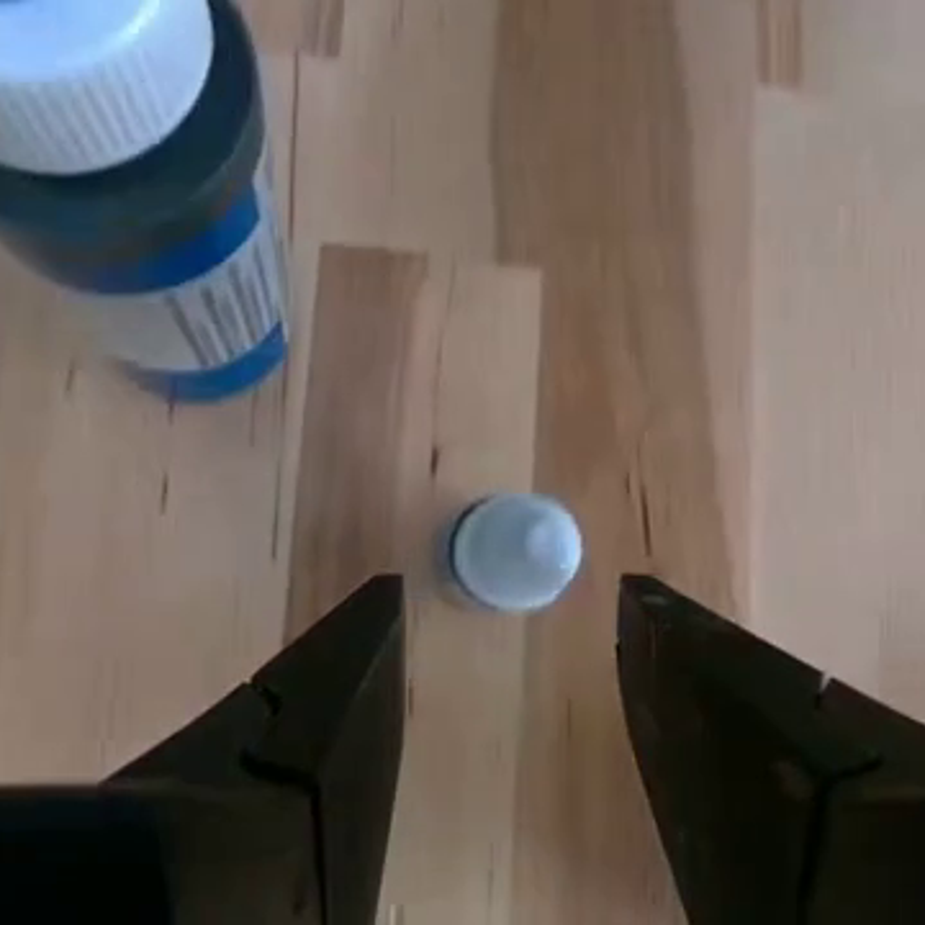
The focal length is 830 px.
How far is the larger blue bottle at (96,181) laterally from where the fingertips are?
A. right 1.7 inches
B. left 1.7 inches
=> B. left 1.7 inches
